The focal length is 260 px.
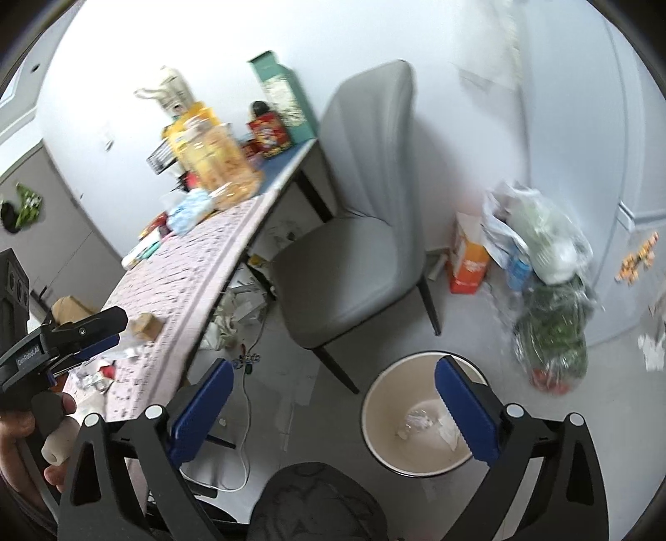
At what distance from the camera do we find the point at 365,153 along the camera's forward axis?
65.6 centimetres

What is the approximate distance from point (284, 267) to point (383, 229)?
0.335 m

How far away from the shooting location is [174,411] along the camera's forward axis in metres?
0.065

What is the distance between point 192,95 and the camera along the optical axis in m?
0.684

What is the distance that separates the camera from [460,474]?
0.555 meters

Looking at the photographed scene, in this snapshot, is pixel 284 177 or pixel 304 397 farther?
pixel 304 397

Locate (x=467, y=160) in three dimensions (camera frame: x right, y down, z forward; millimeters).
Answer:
(483, -450, 752)

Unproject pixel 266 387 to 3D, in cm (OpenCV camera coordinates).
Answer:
(-30.3, 46.2, 107.3)

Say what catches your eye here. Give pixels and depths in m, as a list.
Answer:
- round cream waste bin (375, 420): 0.459 m
- grey upholstered chair (354, 233): 0.793 m

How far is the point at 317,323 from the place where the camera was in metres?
0.605

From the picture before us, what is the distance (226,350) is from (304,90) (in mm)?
1304

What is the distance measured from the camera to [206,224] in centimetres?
52.4

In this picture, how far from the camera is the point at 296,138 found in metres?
0.742

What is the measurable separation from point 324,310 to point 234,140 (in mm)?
448

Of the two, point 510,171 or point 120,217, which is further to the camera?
point 120,217

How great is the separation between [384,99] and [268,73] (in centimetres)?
46.3

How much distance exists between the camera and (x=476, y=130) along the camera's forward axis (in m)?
0.656

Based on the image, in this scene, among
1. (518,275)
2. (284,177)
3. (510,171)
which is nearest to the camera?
(284,177)
